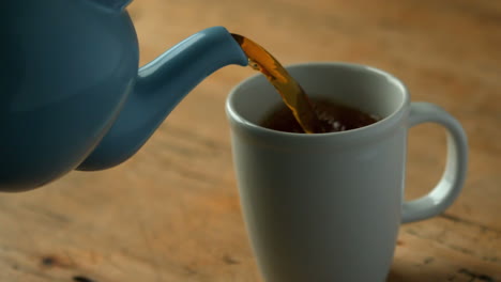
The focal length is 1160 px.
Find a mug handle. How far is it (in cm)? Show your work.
Position in the image: (451, 165)
Opposite edges: (435, 215), (444, 110)
Apparent span = sqrt((444 - 435)**2 + (215 - 110)**2) = 105 px
Real span ~ 5.4 cm
Depth = focal length * real span / apparent span = 1160 * 5.4 / 105 = 59.7 cm
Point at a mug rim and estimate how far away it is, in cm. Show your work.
Position in the image: (347, 132)
Opposite edges: (227, 111), (409, 98)
Apparent span = sqrt((409 - 227)**2 + (111 - 98)**2) = 182 px
Real span ~ 8.4 cm
Depth = focal length * real span / apparent span = 1160 * 8.4 / 182 = 53.5 cm
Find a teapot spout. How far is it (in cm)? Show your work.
Position in the image: (163, 93)
Opposite edges: (84, 170), (227, 31)
Apparent span = sqrt((227 - 84)**2 + (170 - 31)**2) = 199 px
Real span ~ 8.3 cm
Depth = focal length * real span / apparent span = 1160 * 8.3 / 199 = 48.4 cm
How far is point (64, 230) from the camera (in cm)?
64.4
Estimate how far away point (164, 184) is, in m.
0.681
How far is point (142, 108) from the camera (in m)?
0.483
